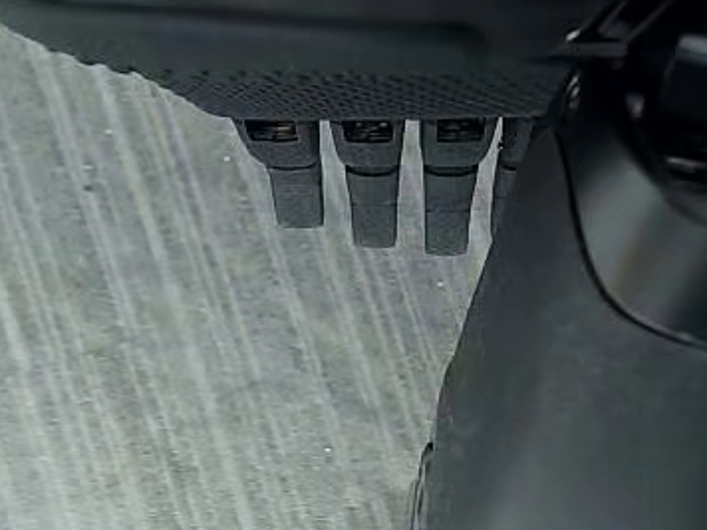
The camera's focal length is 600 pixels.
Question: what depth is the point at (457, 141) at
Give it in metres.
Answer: Around 0.115 metres.

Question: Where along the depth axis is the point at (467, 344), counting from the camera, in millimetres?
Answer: Roughly 83 millimetres.

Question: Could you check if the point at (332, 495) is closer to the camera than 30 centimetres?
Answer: No

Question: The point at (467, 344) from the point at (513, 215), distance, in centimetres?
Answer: My estimate is 2.1 centimetres.

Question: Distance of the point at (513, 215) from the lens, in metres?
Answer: About 0.072 metres.

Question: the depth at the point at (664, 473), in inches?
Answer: Depth: 2.7 inches.

